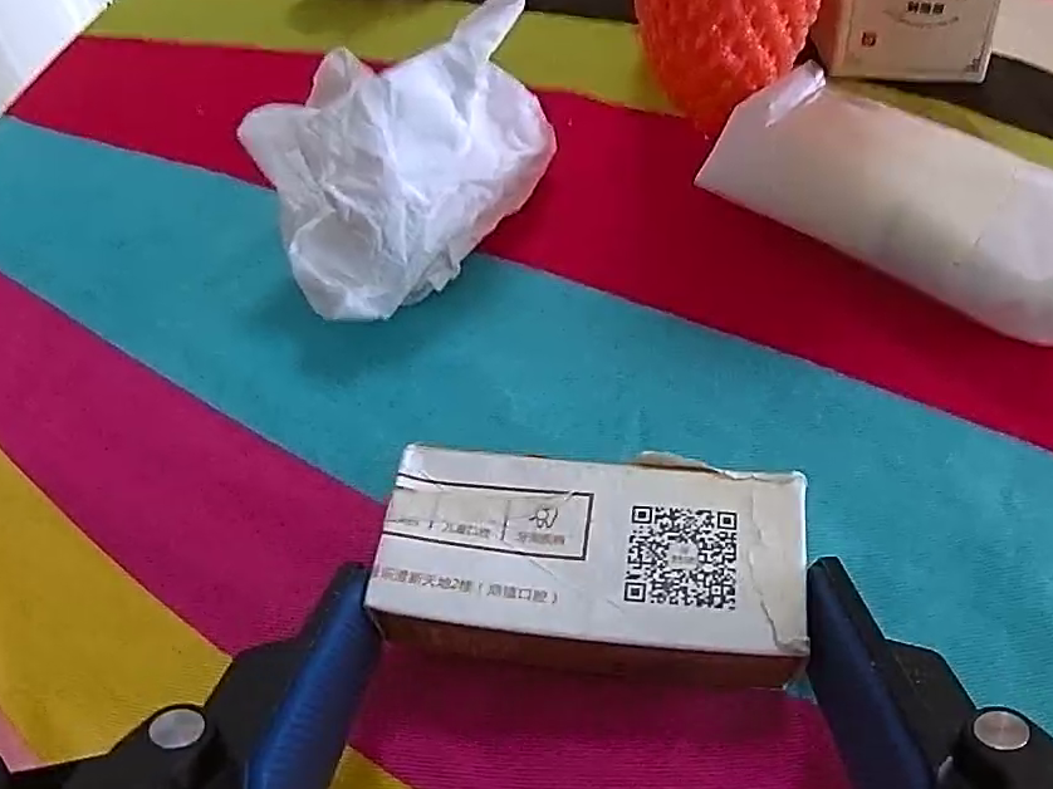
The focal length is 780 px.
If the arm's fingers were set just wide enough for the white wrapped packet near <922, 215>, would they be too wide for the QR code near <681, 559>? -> Yes
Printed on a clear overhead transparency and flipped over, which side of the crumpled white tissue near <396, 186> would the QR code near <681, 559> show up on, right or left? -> Left
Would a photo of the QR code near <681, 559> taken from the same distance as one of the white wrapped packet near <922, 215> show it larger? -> No
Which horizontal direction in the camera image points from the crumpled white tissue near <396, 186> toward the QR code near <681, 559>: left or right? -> Right
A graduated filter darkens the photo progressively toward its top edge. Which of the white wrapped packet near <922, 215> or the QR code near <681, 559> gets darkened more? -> The white wrapped packet
